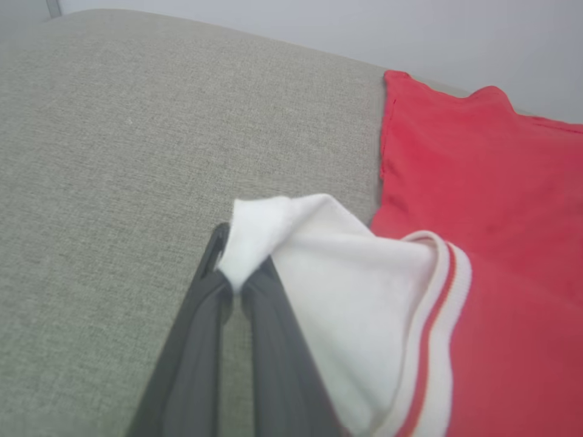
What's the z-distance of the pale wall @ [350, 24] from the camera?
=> 501 millimetres
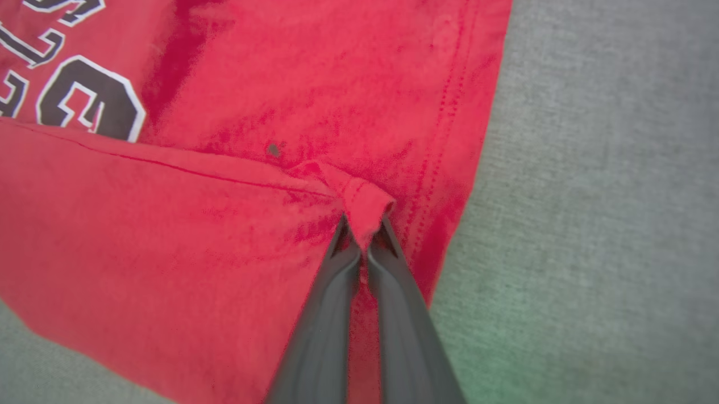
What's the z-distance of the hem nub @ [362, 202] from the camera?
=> 94 millimetres
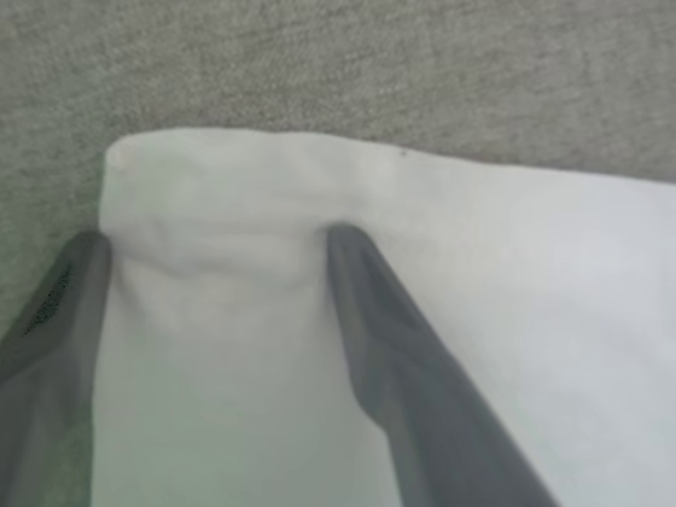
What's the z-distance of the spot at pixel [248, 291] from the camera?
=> 99 millimetres
